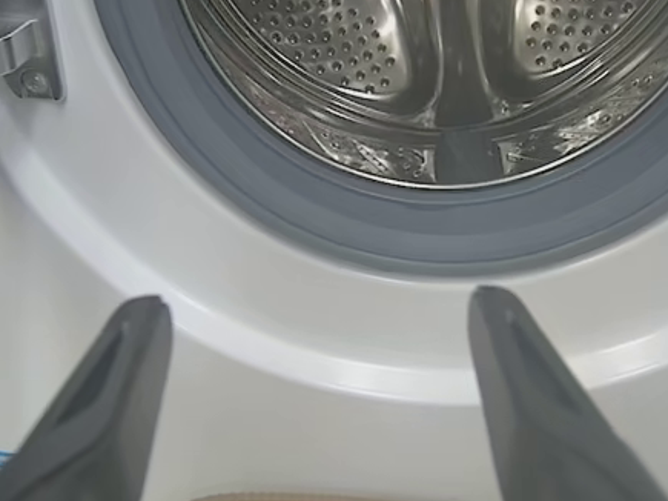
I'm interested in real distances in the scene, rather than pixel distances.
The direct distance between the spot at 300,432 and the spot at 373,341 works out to 7.6 cm.
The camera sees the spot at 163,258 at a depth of 42.3 cm.
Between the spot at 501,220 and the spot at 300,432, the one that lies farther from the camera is the spot at 300,432.
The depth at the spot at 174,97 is 36.5 cm.
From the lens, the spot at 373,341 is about 45.0 cm away.
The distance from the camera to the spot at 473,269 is 41.6 cm.
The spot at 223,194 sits 39.6 cm from the camera.
